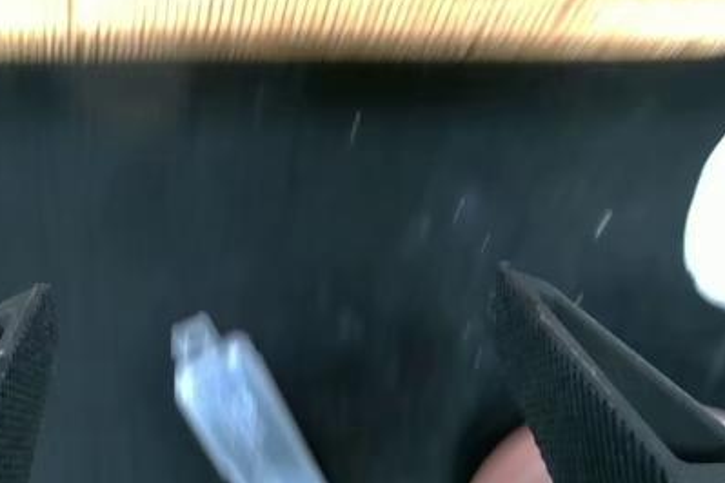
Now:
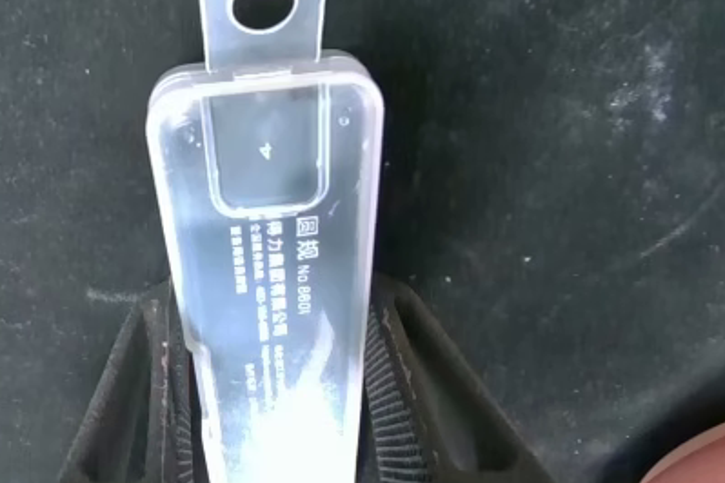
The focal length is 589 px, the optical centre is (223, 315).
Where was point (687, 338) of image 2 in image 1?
[437, 414]
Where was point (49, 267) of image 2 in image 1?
[142, 448]
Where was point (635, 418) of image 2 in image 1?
[443, 461]
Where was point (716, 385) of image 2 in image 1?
[471, 433]
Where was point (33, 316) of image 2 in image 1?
[138, 473]
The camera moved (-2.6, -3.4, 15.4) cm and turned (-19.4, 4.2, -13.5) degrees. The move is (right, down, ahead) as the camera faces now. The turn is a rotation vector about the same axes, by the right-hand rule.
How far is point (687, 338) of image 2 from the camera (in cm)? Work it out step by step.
Same point in image 1: (437, 414)
Lens distortion: too large to triangulate
Estimated depth ≈ 12.8 cm
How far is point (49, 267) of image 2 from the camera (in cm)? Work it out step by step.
Same point in image 1: (142, 448)
Lens distortion: small
Corrected for the turn = (142, 448) rotated by (19.4, -4.2, 13.5) degrees = (93, 220)
Disparity in y = 220 - 267 = -47 px
Pixels from centre = 220 - 315 = -95 px
Depth = (focal length · move down - pixels from centre · move ahead) / disparity = (589 · (-3.4) - (-95) · 15.4) / (-47) = (-2002.6 - (-1463)) / (-47) = -539.6 / (-47) = 11.5 cm
